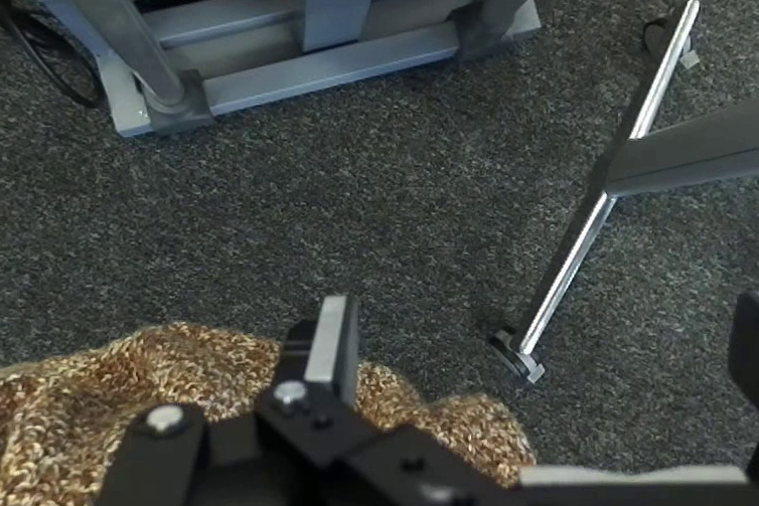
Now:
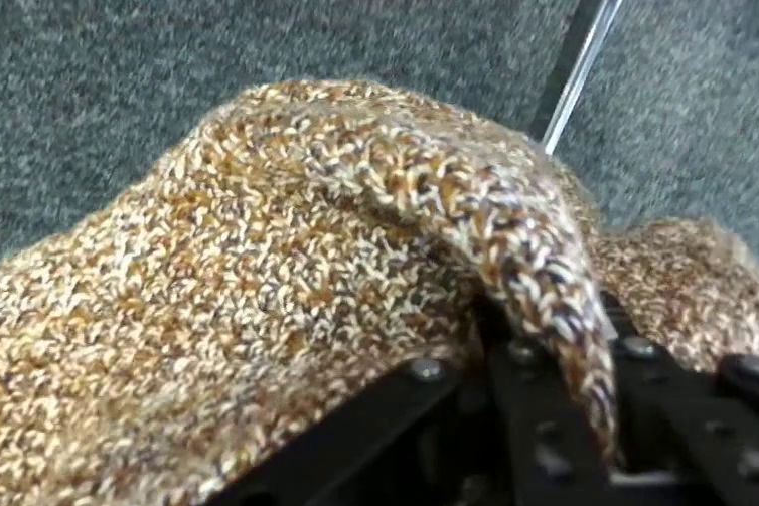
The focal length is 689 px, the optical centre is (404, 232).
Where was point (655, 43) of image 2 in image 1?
[652, 266]
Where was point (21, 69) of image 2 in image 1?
[121, 221]
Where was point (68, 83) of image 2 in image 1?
[152, 235]
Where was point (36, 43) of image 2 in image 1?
[136, 203]
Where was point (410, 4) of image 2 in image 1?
[433, 209]
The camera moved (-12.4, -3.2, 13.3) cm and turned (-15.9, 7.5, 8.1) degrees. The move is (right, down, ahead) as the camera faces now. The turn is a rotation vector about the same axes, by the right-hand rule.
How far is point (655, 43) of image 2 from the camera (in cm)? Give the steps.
Match in image 1: (652, 266)
Lens distortion: small
Without the rotation = (652, 266) rotated by (15.9, -7.5, -8.1) degrees = (549, 45)
Shift in x = 549 - 655 = -106 px
Pixels from centre = 549 - 404 = 145 px
Depth = (focal length × move right - pixels from centre × move ahead) / shift = (689 × (-12.4) - 145 × 13.3) / (-106) = (-8543.6 - 1928.5) / (-106) = -10472.1 / (-106) = 98.8 cm
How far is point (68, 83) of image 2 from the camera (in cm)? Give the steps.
Match in image 1: (152, 235)
Lens distortion: small
Without the rotation = (152, 235) rotated by (15.9, -7.5, -8.1) degrees = (23, 80)
Shift in x = 23 - 68 = -45 px
Pixels from centre = 23 - 404 = -381 px
Depth = (focal length × move right - pixels from centre × move ahead) / shift = (689 × (-12.4) - (-381) × 13.3) / (-45) = (-8543.6 - (-5067.3)) / (-45) = -3476.3 / (-45) = 77.3 cm
